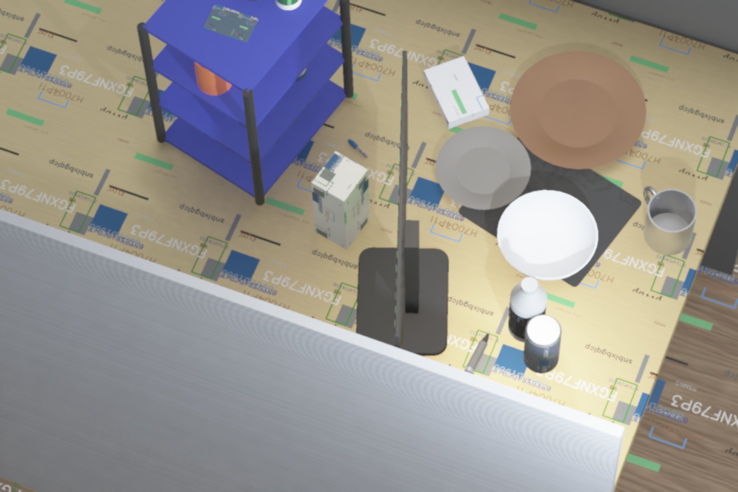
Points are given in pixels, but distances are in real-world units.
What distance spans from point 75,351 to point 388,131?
73.6 centimetres

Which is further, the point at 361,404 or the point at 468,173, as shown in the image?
the point at 468,173

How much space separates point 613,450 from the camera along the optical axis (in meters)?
4.510

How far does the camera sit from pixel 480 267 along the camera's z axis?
5.070 metres

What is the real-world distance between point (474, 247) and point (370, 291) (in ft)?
0.721

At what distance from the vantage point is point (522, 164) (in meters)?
5.152

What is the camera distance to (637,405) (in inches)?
194.31

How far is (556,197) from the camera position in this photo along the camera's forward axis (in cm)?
507.6

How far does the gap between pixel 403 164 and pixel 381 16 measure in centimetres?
73.0

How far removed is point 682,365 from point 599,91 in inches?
38.66

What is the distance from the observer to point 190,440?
524.8 centimetres

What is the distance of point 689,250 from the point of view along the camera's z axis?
5.078 m

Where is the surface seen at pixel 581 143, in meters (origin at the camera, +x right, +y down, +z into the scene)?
(0.408, -0.197, 5.180)

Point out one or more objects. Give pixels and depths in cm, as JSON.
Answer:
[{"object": "card", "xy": [231, 23], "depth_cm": 484.1}, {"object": "marker", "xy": [477, 354], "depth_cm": 496.9}]

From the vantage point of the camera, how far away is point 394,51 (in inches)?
208.18

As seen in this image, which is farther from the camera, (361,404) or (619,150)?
(619,150)

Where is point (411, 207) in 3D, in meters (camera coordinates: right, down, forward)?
(0.081, -0.074, 5.130)
